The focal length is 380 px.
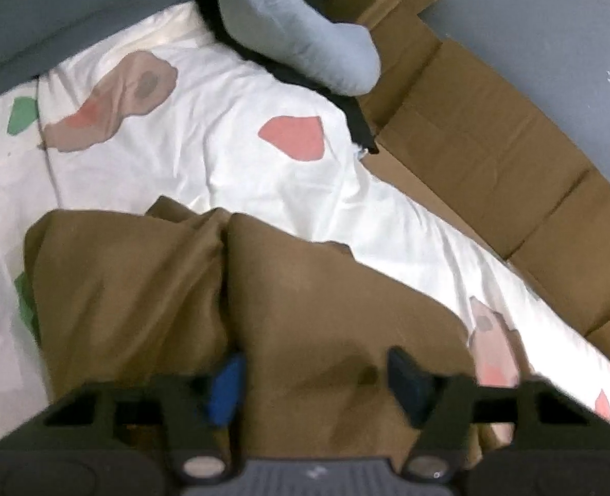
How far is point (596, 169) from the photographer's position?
43.5 centimetres

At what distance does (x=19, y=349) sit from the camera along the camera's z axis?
0.159 meters

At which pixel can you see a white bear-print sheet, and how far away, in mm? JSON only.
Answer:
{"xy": [216, 170], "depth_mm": 304}

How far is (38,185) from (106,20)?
182mm

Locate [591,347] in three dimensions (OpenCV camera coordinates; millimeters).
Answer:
(454, 156, 475)

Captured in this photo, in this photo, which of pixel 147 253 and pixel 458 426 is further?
pixel 147 253

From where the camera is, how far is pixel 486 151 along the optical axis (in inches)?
20.66

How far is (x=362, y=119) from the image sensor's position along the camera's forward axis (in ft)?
1.671

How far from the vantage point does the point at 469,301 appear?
39.7 cm

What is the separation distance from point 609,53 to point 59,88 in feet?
2.219

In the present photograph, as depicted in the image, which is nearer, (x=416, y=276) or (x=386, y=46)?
(x=416, y=276)

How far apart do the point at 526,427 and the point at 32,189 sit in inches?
11.57

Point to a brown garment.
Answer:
(320, 292)

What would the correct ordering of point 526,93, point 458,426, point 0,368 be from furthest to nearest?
point 526,93 > point 0,368 > point 458,426

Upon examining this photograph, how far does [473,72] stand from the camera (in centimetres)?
48.2

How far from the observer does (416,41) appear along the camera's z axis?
1.642ft

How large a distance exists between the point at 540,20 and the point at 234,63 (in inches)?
16.95

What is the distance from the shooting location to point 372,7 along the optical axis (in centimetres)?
47.7

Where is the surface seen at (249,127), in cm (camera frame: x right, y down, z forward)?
(-5.0, -10.7, 33.2)
